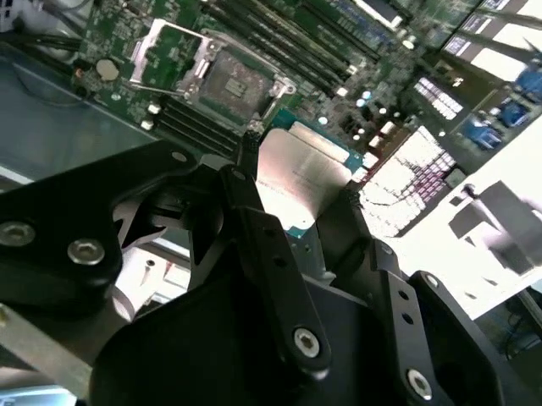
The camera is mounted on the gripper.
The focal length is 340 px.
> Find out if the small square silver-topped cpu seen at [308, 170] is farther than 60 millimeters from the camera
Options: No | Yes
Yes
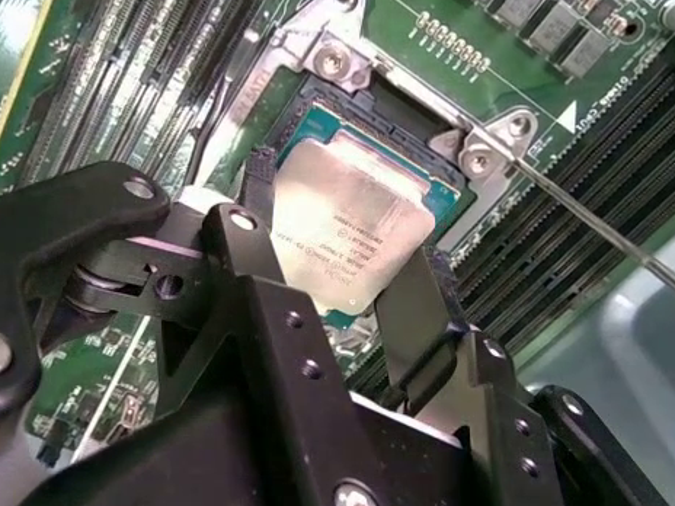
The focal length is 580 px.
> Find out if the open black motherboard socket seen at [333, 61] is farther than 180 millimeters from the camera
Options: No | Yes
No
